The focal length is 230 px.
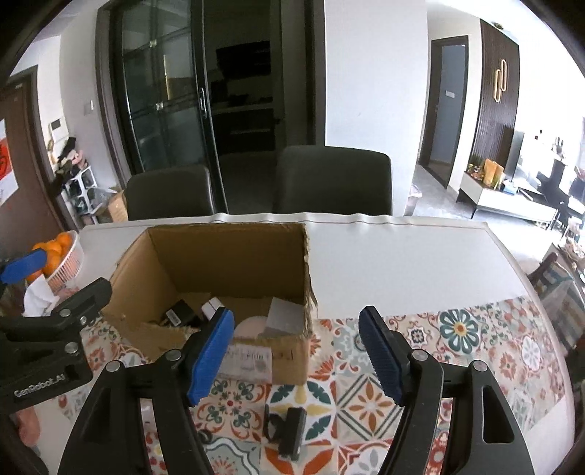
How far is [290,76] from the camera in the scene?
1.086 meters

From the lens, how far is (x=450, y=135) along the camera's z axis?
243.7cm

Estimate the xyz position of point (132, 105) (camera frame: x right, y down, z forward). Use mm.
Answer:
(-1162, -1044, 1027)

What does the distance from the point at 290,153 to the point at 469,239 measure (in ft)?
1.916

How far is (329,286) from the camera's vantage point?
0.386 m

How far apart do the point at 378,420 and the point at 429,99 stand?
12.312 ft

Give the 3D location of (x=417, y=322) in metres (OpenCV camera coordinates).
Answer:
(0.199, 0.115, 0.317)

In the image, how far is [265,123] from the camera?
272.7cm

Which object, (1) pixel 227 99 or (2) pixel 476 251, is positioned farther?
(1) pixel 227 99

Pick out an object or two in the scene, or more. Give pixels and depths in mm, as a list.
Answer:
- cardboard box (256,365): 199 mm

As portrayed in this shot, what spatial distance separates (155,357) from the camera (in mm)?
235

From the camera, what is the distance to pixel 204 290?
353 mm

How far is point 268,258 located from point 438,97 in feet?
12.356

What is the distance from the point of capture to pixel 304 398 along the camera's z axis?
0.245 meters

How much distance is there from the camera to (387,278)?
0.391 metres

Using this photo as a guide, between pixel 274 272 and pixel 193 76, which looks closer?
pixel 274 272

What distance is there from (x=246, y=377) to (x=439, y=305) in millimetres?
337

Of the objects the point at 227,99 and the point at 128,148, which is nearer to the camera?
the point at 128,148
